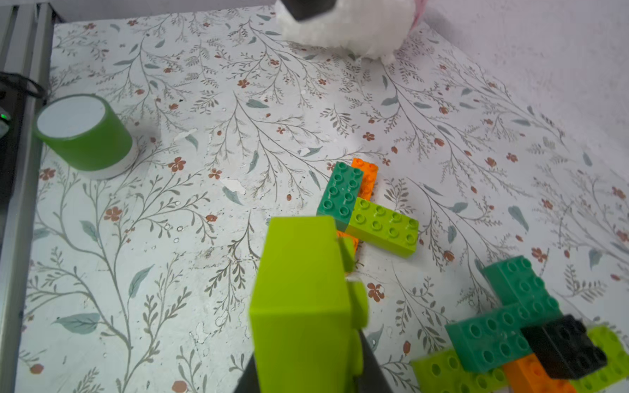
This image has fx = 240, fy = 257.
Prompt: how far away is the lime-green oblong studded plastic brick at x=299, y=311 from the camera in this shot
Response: about 5.3 centimetres

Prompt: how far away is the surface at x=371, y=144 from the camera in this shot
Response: about 33.3 centimetres

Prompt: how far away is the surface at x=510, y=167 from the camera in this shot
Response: about 34.0 centimetres

